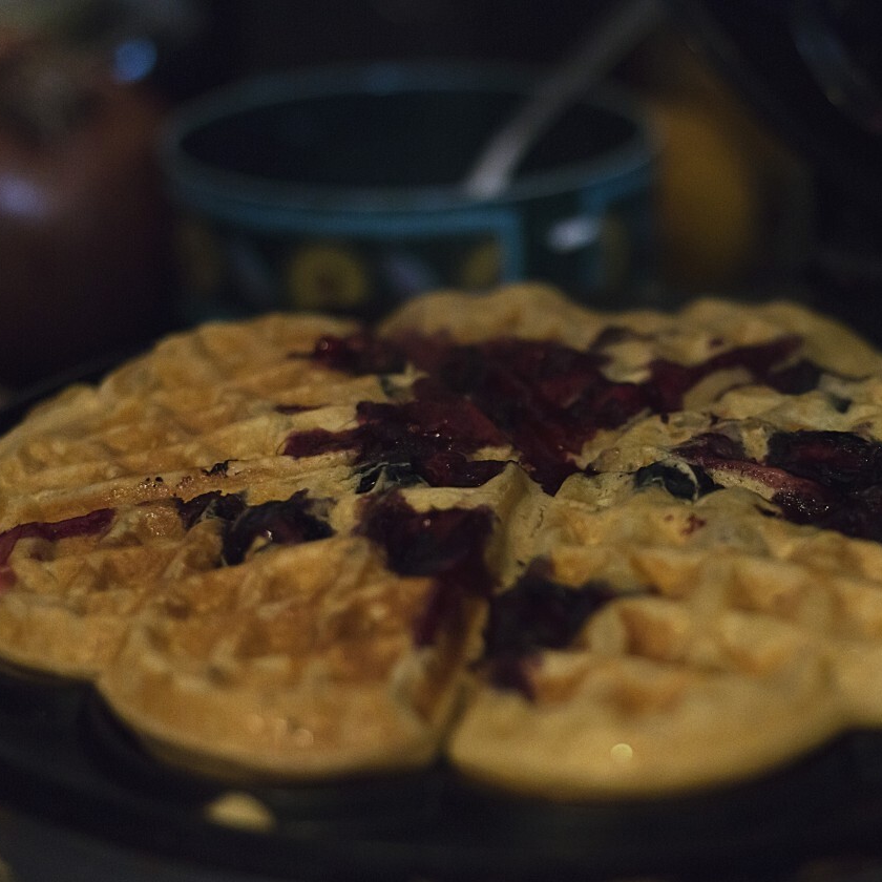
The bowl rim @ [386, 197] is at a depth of 52.4 centimeters.
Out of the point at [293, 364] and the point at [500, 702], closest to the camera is the point at [500, 702].
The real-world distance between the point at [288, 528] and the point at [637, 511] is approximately 6.1 centimeters.
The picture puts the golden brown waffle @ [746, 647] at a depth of 34.0 centimeters.
